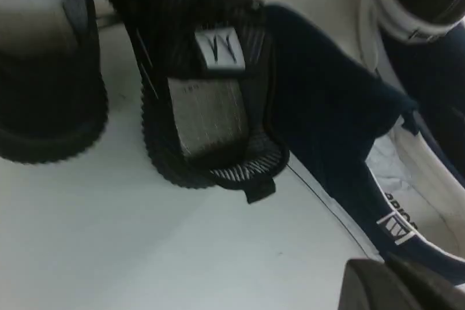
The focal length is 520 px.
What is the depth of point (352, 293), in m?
0.111
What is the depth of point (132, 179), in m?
0.438
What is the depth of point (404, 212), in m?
0.390
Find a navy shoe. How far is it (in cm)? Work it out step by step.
Position in the image: (345, 121)
Opposite edges: (269, 7), (460, 282)
Apparent size = √((460 - 269)² + (282 - 7)²) = 335 px
Actual size ≈ 25.5 cm
Depth = focal length × actual size / apparent size = 520 × 25.5 / 335 = 39.6 cm
